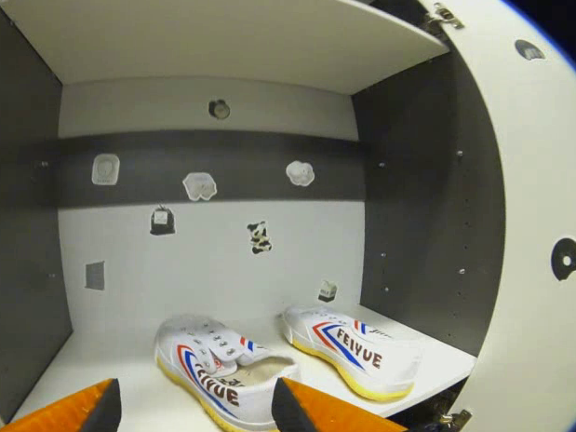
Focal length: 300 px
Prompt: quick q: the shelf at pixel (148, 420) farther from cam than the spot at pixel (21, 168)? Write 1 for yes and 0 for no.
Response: 0

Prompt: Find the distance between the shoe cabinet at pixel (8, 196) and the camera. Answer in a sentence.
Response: It's 17.5 centimetres away.

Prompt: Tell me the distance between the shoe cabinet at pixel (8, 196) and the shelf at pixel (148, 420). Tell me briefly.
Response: About 25.5 centimetres apart.

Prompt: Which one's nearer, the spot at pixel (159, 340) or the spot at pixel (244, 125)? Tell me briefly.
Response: Going with the spot at pixel (159, 340).

